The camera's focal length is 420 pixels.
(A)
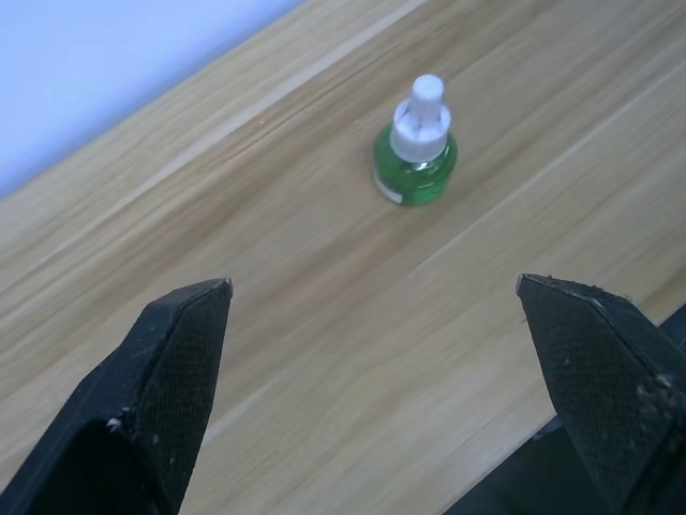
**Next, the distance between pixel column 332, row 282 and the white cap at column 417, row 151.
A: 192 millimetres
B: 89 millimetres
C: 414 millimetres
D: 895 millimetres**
B

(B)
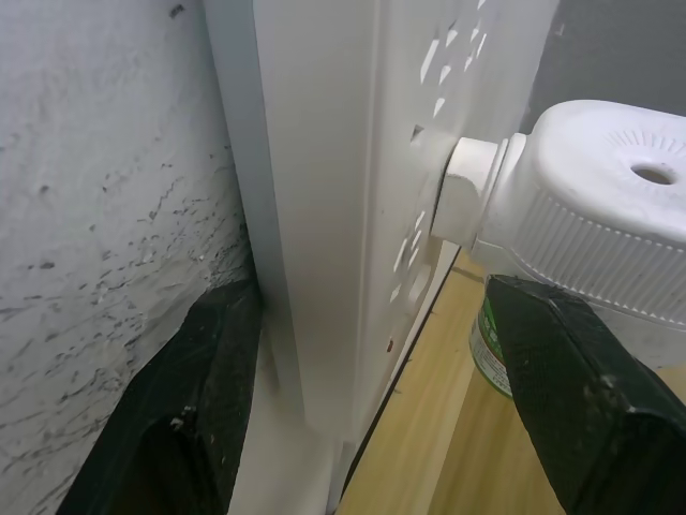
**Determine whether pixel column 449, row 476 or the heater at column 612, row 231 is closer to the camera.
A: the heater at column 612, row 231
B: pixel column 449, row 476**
A

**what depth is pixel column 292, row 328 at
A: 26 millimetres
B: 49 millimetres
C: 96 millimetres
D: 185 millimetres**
C

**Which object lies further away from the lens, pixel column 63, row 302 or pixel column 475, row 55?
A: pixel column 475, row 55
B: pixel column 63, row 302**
A

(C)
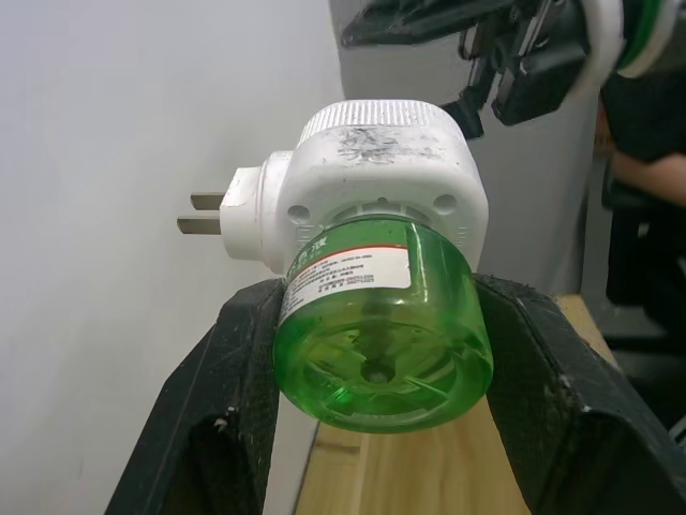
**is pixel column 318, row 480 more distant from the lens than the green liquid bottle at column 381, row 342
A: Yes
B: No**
A

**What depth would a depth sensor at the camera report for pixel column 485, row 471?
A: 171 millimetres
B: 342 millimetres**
B

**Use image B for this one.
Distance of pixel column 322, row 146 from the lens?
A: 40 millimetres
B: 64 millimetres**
B

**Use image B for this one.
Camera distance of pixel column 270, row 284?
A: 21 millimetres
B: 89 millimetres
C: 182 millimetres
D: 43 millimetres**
B

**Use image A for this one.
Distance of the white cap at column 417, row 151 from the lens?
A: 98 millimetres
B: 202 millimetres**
B

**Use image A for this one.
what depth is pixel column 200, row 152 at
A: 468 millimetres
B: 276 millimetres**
B

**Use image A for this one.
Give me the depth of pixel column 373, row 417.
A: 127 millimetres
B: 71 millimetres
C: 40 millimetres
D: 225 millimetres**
D

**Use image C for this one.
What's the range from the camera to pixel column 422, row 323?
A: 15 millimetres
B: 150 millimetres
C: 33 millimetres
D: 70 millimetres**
D

